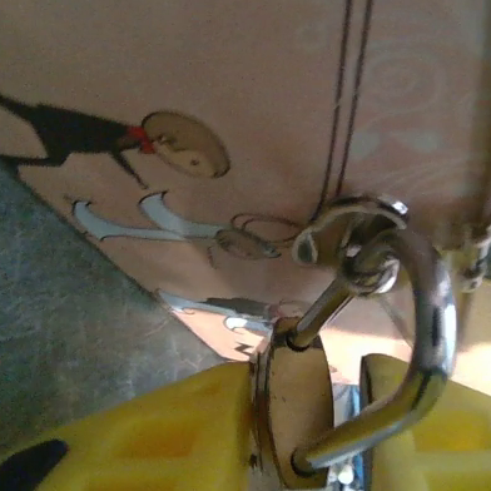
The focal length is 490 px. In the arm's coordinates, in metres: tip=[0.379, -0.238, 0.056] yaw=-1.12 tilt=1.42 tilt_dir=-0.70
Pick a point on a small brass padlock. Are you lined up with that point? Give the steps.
Small brass padlock: at (294, 407)
Spot straight below the gripper: (107, 370)
Offset right in the picture ≈ -0.014 m (measured parallel to the ground, though from here the point appears right of the landing spot)
Offset up in the picture ≈ 0.002 m
Picture right, in the arm's axes = (cos(yaw), sin(yaw)) = (cos(-1.12), sin(-1.12)) = (0.436, -0.900)
Picture up, in the arm's axes = (-sin(yaw), cos(yaw)) = (0.900, 0.436)
Move = offset right × picture right + offset up × picture up = -0.014 × (0.436, -0.900) + 0.002 × (0.900, 0.436) = (-0.004, 0.013) m
Target = tip + move = (0.379, -0.238) + (-0.004, 0.013) = (0.375, -0.225) m
Length of the move = √((-0.004)² + 0.013²) = 0.014 m
Lined up (within 0.02 m)? 0.014 < 0.02, so yes
